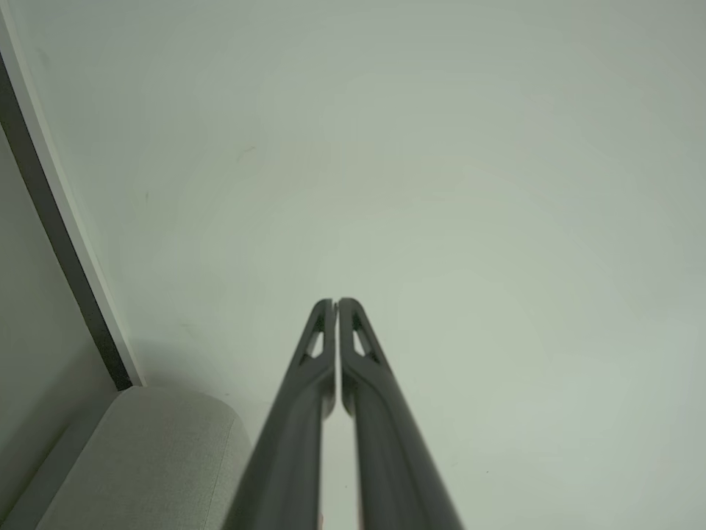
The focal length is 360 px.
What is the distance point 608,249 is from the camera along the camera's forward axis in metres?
0.670

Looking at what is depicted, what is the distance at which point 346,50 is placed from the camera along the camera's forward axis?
19.51 inches

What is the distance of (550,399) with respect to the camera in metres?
0.870

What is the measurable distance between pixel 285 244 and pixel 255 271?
0.265 ft

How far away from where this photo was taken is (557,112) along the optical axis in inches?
21.66

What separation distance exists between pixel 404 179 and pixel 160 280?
1.586 feet

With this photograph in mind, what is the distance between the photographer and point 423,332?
2.464ft

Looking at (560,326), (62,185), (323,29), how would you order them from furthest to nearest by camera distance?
1. (560,326)
2. (62,185)
3. (323,29)

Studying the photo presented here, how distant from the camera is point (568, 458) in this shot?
1.002 meters

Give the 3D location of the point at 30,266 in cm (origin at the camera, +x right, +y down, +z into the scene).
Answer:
(-54.3, 0.1, 55.6)

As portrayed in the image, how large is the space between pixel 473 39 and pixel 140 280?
67.4 centimetres

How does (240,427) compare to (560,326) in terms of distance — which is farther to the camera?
(560,326)

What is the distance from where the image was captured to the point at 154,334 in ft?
2.368

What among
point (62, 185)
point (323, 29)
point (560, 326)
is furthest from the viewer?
point (560, 326)

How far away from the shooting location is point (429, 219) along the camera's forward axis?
2.059 feet

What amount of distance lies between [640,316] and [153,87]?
97.4cm

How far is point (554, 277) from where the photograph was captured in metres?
0.696

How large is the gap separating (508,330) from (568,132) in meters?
0.385

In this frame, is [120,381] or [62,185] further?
[120,381]

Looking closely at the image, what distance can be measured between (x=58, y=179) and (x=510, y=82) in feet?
2.315

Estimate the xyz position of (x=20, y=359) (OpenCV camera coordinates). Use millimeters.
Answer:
(-545, 155, 531)

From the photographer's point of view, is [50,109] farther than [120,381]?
No

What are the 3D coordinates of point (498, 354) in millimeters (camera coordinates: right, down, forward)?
(313, 194, 791)
